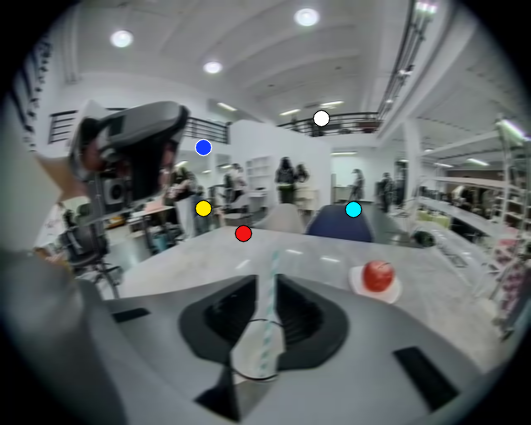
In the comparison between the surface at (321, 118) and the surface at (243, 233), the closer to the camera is the surface at (243, 233).
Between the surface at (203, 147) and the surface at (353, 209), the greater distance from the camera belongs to the surface at (203, 147).
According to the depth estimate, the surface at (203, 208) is 2.84 metres from the camera.
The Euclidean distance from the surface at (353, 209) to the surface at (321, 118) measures 5.15 metres.
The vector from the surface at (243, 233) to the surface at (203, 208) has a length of 2.57 metres.
